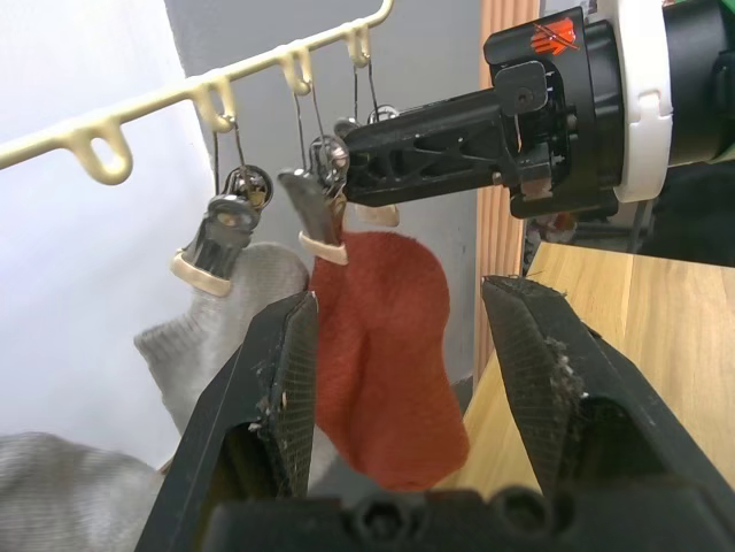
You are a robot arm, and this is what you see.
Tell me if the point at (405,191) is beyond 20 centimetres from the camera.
No.

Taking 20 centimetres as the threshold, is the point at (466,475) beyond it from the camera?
Yes.

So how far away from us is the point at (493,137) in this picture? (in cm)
~13.6 centimetres.

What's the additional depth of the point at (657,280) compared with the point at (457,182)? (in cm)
~30.5 centimetres.

